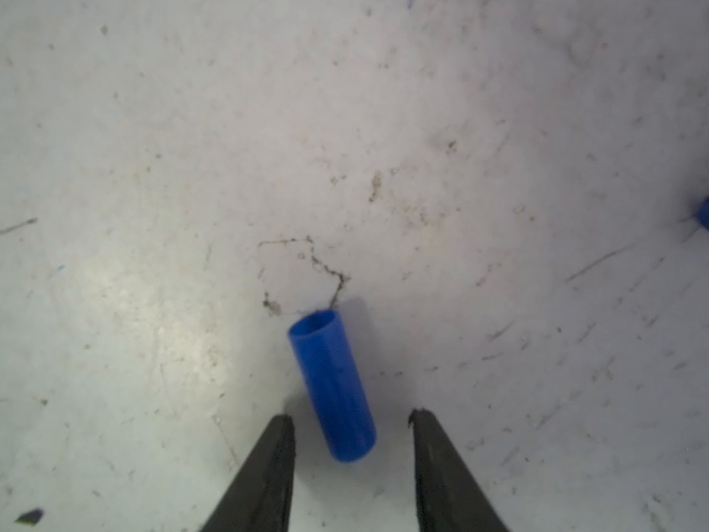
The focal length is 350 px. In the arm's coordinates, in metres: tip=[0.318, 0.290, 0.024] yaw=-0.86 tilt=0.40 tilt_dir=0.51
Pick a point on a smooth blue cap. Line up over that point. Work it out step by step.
Smooth blue cap: pixel (317, 336)
Spot straight below the gripper: (347, 430)
Error right in the image ≈ -0.008 m
Error up in the image ≈ 0.028 m
Image right, in the arm's axes = (cos(yaw), sin(yaw)) = (cos(-0.86), sin(-0.86)) = (0.652, -0.758)
Image up, in the arm's axes = (-sin(yaw), cos(yaw)) = (0.758, 0.652)
Move = error right × image right + error up × image up = -0.008 × (0.652, -0.758) + 0.028 × (0.758, 0.652) = (0.016, 0.024) m
New position = tip + move = (0.318, 0.290) + (0.016, 0.024) = (0.334, 0.314) m
Length of the move = √(0.016² + 0.024²) = 0.029 m
Lined up already (within 0.02 m)? 0.029 ≥ 0.02, so no
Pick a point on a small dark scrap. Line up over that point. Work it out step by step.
Small dark scrap: pixel (30, 517)
Spot straight below the gripper: (347, 430)
Error right in the image ≈ -0.085 m
Error up in the image ≈ -0.022 m
Image right, in the arm's axes = (cos(yaw), sin(yaw)) = (cos(-0.86), sin(-0.86)) = (0.652, -0.758)
Image up, in the arm's axes = (-sin(yaw), cos(yaw)) = (0.758, 0.652)
Move = error right × image right + error up × image up = -0.085 × (0.652, -0.758) + (-0.022) × (0.758, 0.652) = (-0.072, 0.050) m
New position = tip + move = (0.318, 0.290) + (-0.072, 0.050) = (0.246, 0.340) m
Length of the move = √((-0.072)² + 0.050²) = 0.088 m
Lined up already (within 0.02 m)? 0.088 ≥ 0.02, so no
